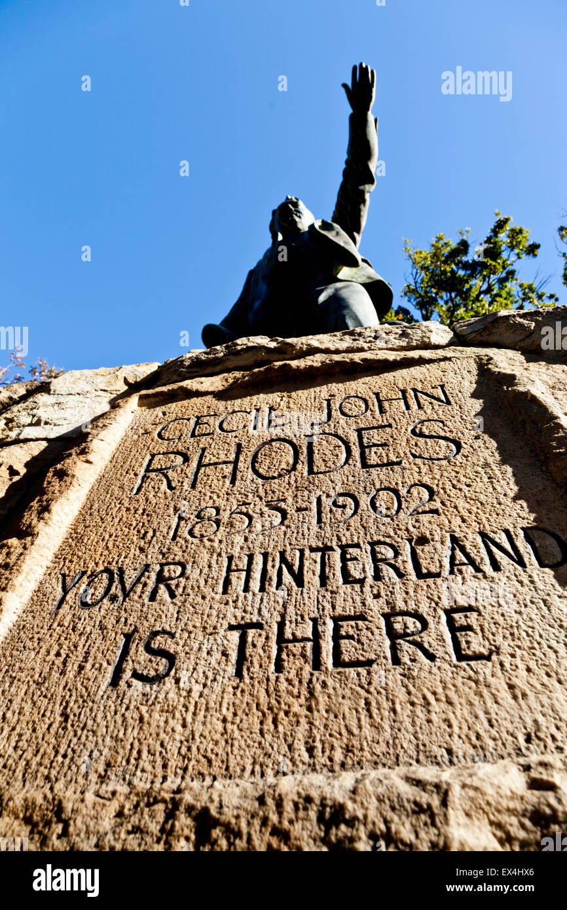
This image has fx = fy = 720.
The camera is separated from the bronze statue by 14.0 ft.
